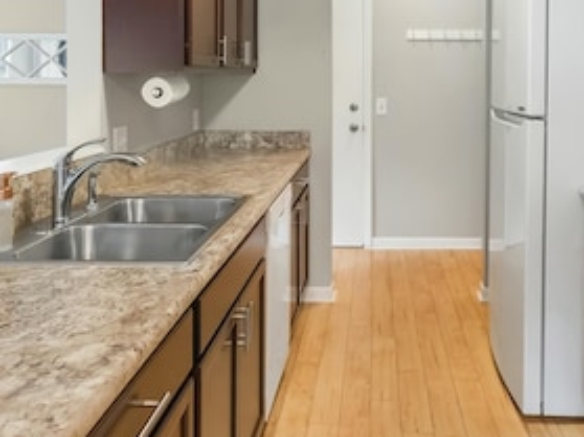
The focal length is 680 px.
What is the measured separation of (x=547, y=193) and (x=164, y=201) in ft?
4.49

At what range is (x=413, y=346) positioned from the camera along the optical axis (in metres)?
3.42

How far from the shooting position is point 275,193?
2.49m

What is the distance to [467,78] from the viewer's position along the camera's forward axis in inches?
200

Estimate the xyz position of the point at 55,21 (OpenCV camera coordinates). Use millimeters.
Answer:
(-1694, -1441, 5053)

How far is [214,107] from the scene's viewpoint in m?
3.92

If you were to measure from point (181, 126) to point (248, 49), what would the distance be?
53cm

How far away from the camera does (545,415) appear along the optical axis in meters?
2.60

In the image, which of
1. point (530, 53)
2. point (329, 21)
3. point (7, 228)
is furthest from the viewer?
point (329, 21)

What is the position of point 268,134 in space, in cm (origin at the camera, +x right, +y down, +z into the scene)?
(-12, -49, 390)

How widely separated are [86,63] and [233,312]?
47.0 inches

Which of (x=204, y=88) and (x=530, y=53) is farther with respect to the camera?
(x=204, y=88)

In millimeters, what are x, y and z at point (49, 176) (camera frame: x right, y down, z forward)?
(-726, -136, 2171)

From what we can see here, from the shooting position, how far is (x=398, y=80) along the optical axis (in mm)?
5149

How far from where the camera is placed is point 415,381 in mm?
3028

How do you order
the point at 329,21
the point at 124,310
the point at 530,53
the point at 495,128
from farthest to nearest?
the point at 329,21, the point at 495,128, the point at 530,53, the point at 124,310

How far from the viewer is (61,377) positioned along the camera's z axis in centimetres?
99

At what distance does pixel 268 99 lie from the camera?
389cm

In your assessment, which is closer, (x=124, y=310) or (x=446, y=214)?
(x=124, y=310)

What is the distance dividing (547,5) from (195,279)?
5.44 ft

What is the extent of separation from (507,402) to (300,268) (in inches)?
52.4

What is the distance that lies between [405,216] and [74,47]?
333 centimetres

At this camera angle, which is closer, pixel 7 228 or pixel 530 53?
pixel 7 228
